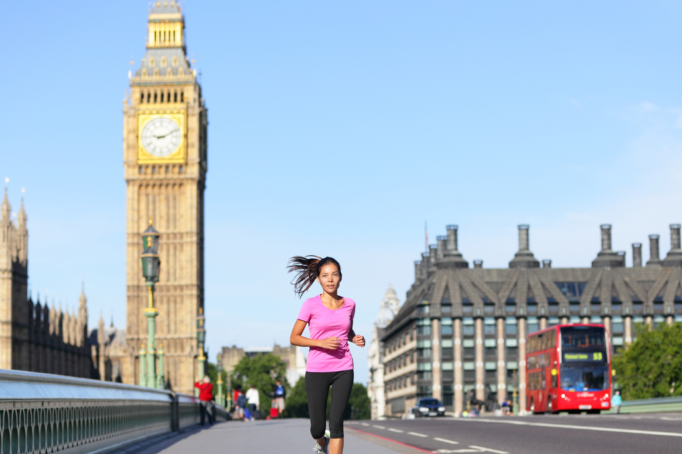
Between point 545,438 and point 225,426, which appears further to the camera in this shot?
point 225,426

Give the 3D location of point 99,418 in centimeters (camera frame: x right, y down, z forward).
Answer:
(-326, 259, 1485)

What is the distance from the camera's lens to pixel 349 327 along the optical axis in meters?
9.26

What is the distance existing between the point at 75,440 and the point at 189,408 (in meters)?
20.0

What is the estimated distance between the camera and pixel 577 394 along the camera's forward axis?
41.5m

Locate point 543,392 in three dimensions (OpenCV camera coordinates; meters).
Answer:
(8.03, 6.55, 43.74)

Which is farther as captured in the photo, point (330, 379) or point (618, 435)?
point (618, 435)

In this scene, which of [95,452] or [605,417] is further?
[605,417]

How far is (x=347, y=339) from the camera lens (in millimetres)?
9290

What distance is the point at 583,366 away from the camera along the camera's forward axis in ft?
137

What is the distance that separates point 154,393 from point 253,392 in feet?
74.1

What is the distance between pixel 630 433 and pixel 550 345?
76.7ft

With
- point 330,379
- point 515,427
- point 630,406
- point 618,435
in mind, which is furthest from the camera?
point 630,406

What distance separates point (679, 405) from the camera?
46600mm

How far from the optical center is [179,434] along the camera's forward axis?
2468 cm

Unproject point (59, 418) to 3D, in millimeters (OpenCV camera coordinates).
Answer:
(-3048, 2081, 11930)

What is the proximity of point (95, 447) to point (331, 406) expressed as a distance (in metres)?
6.33

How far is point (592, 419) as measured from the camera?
27.7 meters

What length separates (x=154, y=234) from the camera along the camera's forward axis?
27.7 metres

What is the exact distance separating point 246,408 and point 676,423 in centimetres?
3105

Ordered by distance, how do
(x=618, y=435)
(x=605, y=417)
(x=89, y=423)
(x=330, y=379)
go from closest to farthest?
(x=330, y=379)
(x=89, y=423)
(x=618, y=435)
(x=605, y=417)

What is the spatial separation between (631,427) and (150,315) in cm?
1138

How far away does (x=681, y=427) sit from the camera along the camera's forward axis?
21.0 metres
